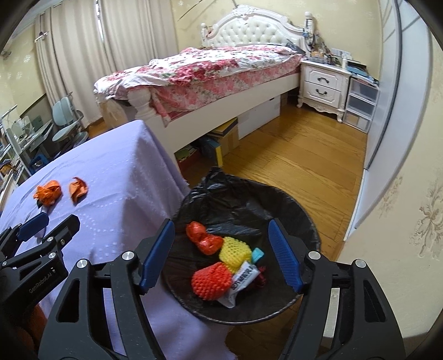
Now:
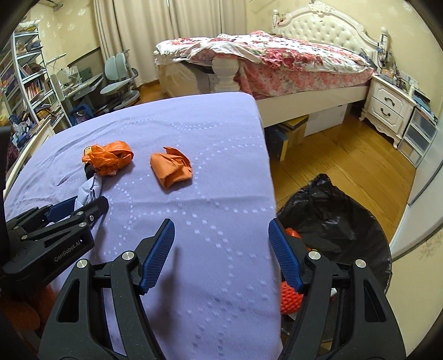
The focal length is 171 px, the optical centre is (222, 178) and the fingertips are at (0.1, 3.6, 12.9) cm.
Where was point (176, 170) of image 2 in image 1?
[76, 190]
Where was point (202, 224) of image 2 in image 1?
[86, 218]
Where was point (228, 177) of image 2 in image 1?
[103, 187]
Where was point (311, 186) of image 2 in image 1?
[205, 181]
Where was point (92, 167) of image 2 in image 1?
[40, 201]
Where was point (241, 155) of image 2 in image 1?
[113, 170]
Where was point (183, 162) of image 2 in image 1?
[80, 184]
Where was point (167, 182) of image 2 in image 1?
[74, 199]
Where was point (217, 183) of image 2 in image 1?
[97, 192]
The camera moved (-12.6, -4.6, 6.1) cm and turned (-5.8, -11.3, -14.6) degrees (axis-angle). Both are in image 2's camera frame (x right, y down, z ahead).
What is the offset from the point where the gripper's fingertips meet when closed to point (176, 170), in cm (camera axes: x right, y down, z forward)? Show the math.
Same point in image 1: (76, 190)
Lens distortion: too large to triangulate
Depth ≈ 15.8 cm
Right of the camera ≈ -4.4 cm
Down from the camera ≈ -0.8 cm
Offset = (right, down, depth) - fingertips = (-4.4, -0.8, 15.8) - (0.1, 3.6, 12.9) = (-4.5, -4.4, 2.9) cm
Would the fingertips close on that exact spot? no
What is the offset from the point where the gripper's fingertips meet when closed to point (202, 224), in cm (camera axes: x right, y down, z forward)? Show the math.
Same point in image 1: (86, 218)
Lens distortion: too large to triangulate
Depth ≈ 13.4 cm
Right of the camera = (x - centre x) * depth / focal length = (202 - 222) * 13.4 / 171 = -1.6 cm
Down from the camera = (y - centre y) * depth / focal length = (224 - 178) * 13.4 / 171 = 3.6 cm
Offset = (right, down, depth) - fingertips = (-1.6, 3.6, 13.4) - (0.1, 3.6, 12.9) = (-1.7, 0.0, 0.5) cm
Would the fingertips close on that exact spot? yes
